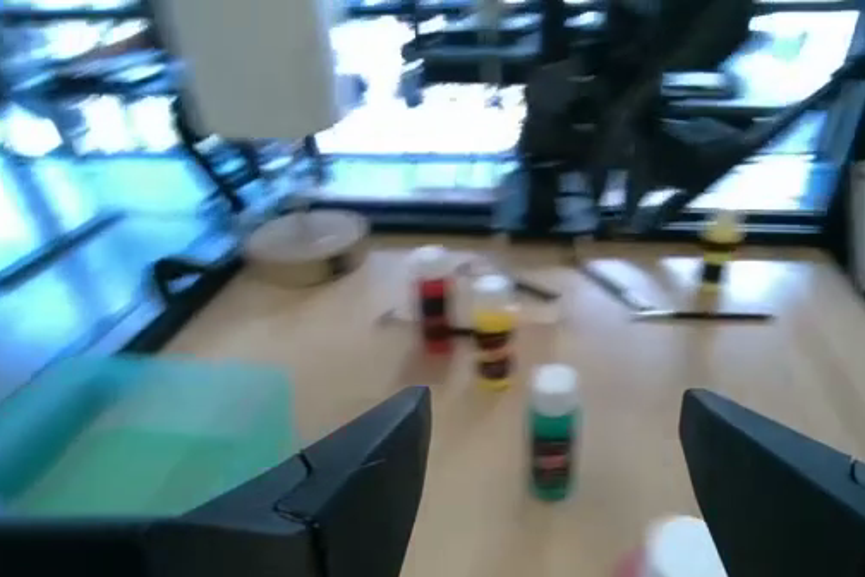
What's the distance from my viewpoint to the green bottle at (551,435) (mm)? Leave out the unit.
354

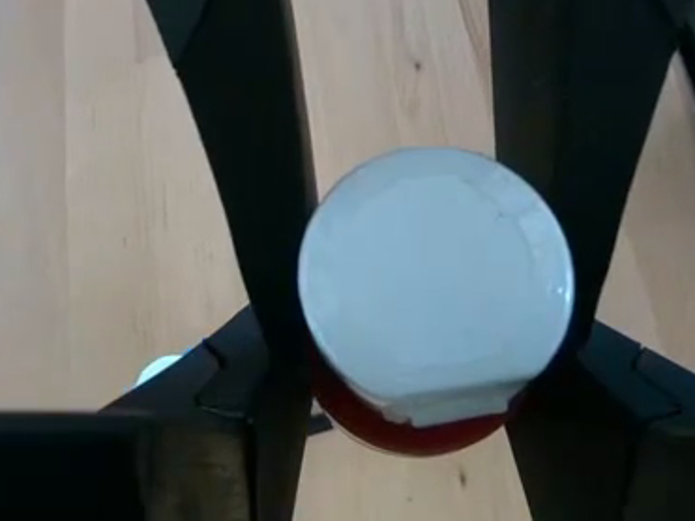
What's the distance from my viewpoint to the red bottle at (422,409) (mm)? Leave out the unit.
60

